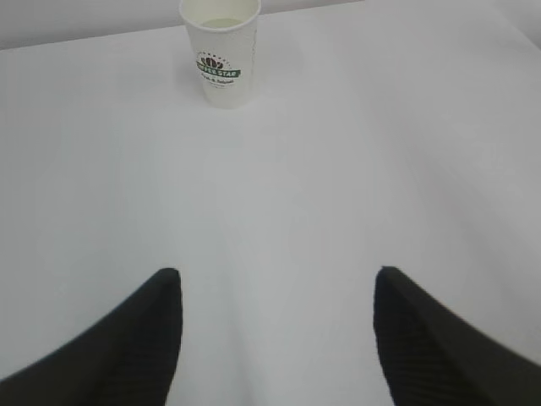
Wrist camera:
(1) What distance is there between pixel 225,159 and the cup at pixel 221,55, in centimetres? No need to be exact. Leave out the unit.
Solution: 11
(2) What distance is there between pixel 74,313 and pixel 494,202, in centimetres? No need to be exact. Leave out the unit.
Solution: 41
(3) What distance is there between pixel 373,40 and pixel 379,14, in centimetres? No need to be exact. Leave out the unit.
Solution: 7
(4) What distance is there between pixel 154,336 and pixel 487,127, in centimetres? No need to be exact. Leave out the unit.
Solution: 49
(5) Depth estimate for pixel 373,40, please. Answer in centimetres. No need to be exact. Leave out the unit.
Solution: 59
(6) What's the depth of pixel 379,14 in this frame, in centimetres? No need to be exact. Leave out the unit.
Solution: 63
